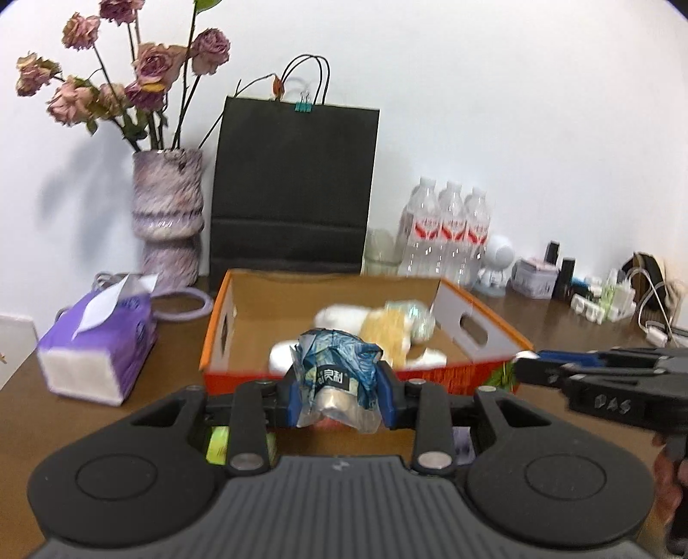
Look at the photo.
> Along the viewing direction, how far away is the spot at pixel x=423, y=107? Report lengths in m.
0.565 metres.
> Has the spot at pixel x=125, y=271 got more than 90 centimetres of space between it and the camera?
No.
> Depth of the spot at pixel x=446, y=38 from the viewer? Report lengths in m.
0.507 metres.
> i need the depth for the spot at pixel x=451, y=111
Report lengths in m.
0.575 metres.
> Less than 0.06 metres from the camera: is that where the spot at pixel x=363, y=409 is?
No.
